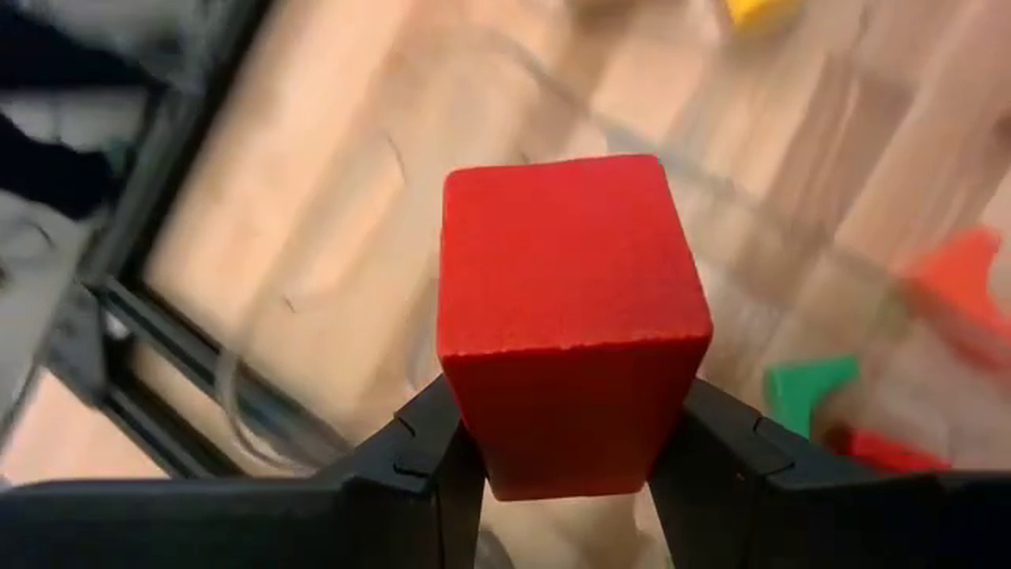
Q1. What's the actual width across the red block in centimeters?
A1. 3.0

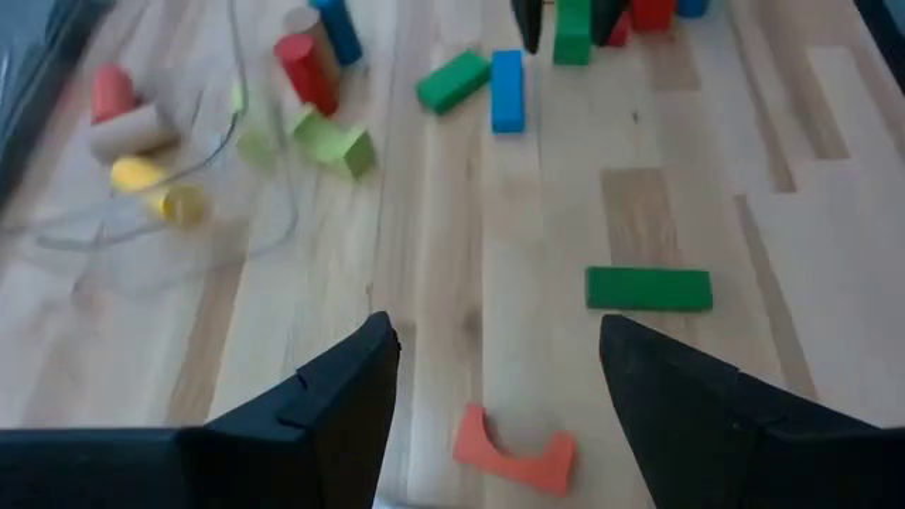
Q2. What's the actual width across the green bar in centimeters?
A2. 2.7

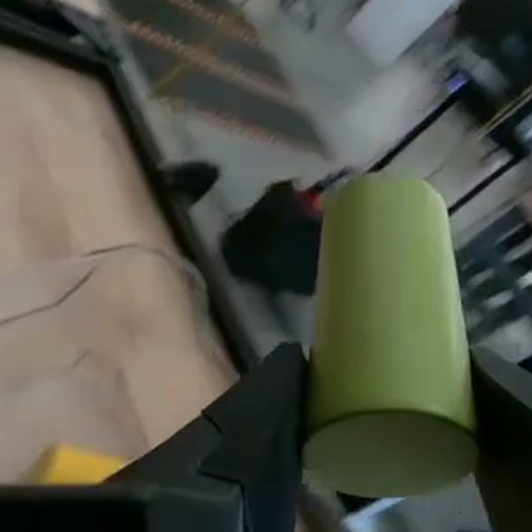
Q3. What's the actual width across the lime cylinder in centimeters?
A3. 2.7

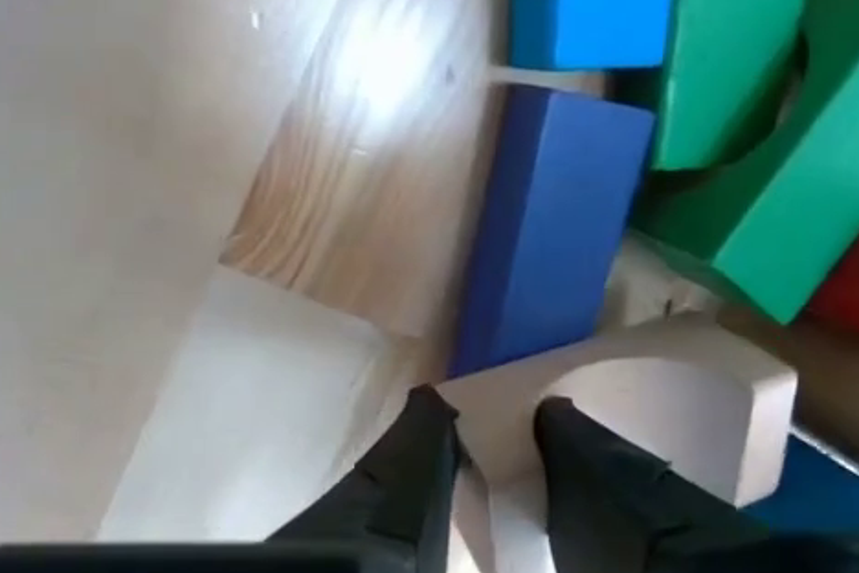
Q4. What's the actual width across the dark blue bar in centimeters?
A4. 2.7

